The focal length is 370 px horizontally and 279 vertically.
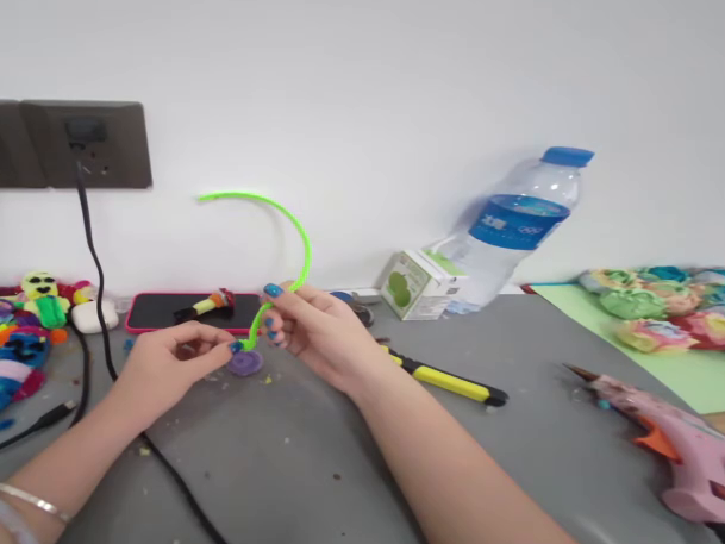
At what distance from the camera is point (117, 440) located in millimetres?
207

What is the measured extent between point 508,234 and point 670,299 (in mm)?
281

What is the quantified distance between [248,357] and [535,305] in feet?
1.243

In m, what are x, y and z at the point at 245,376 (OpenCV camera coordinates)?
(-0.102, 0.127, 0.322)

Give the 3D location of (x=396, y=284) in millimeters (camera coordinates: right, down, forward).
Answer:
(33, 20, 463)

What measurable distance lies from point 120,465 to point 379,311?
12.73 inches

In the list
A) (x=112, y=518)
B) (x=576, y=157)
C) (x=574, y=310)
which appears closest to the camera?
(x=112, y=518)

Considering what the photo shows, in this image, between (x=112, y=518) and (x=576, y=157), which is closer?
(x=112, y=518)

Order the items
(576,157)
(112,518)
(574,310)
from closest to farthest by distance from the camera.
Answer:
1. (112,518)
2. (576,157)
3. (574,310)

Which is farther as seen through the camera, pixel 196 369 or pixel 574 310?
pixel 574 310

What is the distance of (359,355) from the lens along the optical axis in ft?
0.895

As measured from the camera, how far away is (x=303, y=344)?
30.9cm

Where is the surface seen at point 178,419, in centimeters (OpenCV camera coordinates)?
(-14.3, 16.1, 26.9)

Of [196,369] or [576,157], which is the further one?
[576,157]

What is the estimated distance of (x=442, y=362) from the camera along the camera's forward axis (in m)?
0.402

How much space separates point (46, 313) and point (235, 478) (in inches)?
9.78

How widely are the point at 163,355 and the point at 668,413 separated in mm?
411

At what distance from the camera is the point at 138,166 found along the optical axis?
0.259 meters

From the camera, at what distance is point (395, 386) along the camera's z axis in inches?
10.65

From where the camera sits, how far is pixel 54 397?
244 mm

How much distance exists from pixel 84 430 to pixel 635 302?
59.1cm

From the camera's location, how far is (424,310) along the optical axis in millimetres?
444

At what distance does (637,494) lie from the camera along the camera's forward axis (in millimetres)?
350
